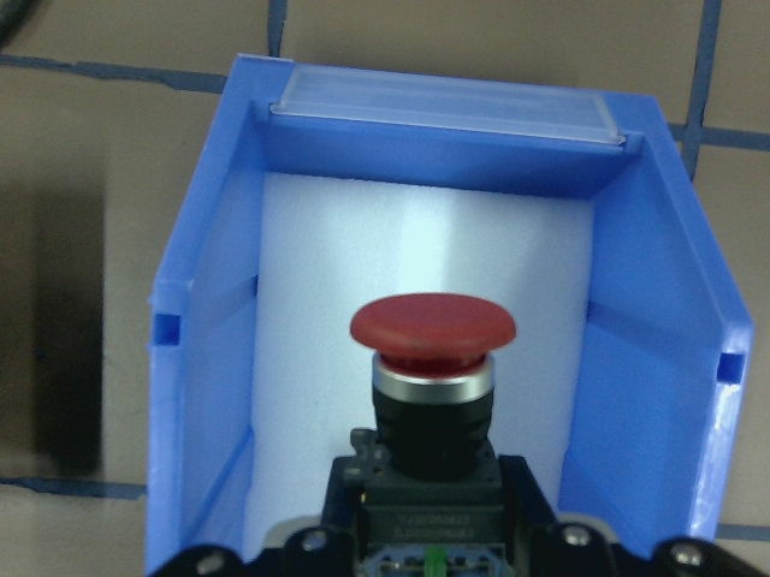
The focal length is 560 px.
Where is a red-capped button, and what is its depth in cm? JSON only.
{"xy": [424, 333], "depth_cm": 13.9}
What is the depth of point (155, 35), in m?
0.301
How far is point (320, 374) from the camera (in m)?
0.296
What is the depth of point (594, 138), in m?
0.250
